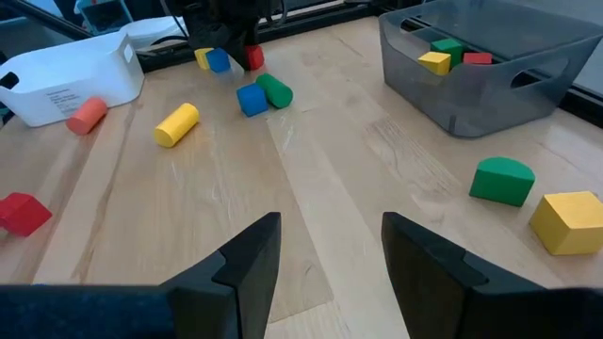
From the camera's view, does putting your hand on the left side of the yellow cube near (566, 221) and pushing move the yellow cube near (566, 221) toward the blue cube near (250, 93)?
No.
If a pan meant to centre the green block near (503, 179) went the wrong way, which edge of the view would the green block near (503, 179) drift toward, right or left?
Right.
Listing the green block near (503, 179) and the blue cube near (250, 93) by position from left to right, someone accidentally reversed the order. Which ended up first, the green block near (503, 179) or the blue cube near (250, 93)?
The green block.
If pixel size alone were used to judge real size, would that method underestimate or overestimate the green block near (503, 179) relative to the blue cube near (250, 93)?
Overestimate.
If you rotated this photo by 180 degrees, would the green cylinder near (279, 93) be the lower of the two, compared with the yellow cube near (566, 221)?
Yes.
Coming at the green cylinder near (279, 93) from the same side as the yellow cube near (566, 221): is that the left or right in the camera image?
Right.
